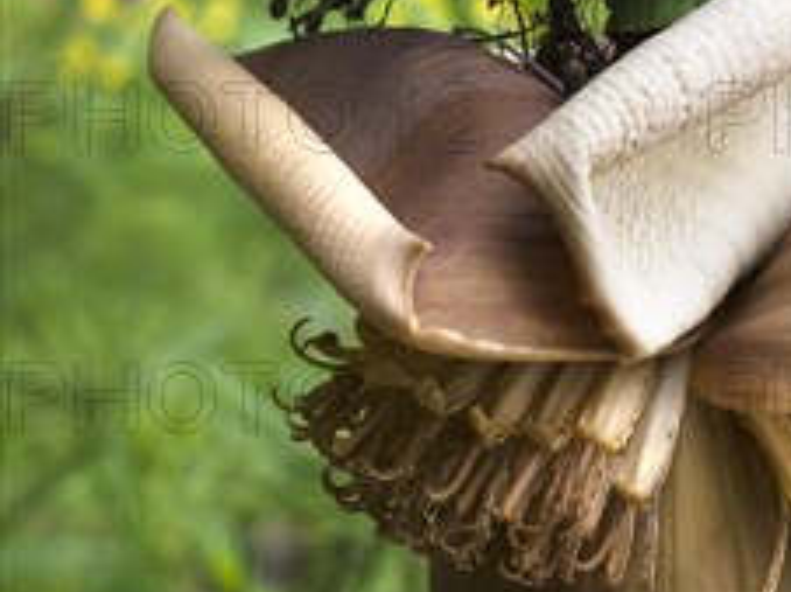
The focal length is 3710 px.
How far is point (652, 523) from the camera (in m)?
1.278
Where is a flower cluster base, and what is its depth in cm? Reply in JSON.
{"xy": [495, 453], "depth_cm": 127.8}
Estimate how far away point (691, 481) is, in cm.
128.6
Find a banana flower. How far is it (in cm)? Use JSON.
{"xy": [687, 401], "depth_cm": 127.6}
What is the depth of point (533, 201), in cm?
121.8
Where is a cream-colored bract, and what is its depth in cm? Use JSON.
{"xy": [743, 117], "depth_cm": 127.3}
